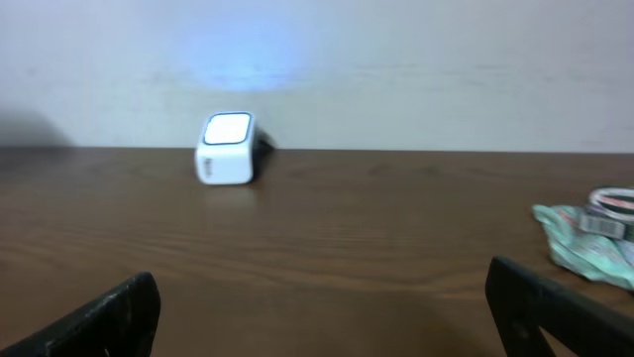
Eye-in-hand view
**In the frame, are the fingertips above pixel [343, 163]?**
no

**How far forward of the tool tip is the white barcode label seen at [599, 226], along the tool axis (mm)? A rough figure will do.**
202 millimeters

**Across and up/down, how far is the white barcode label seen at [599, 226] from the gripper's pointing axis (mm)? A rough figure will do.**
286 millimeters right / 107 millimeters down

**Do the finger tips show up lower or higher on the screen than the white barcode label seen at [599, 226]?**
lower

